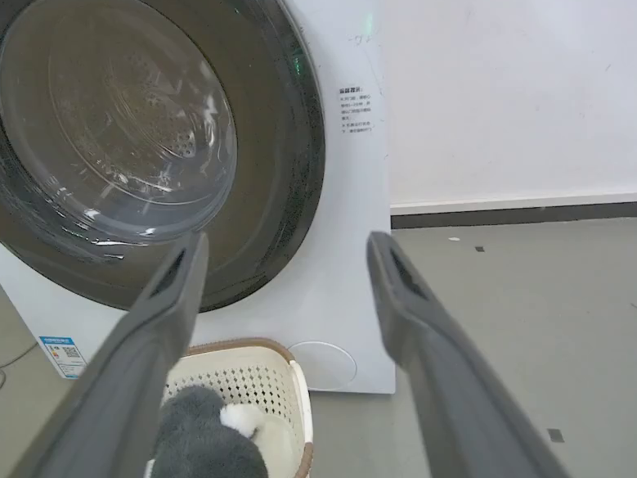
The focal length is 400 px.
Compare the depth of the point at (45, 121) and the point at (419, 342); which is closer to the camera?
The nearer to the camera, of the point at (45, 121) and the point at (419, 342), is the point at (419, 342).
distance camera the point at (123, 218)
The distance from the camera to the point at (123, 218) comes out to 0.533 m.
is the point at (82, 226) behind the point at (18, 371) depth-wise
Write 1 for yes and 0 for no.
0
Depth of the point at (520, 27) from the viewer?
The point at (520, 27) lies at roughly 0.776 m from the camera.
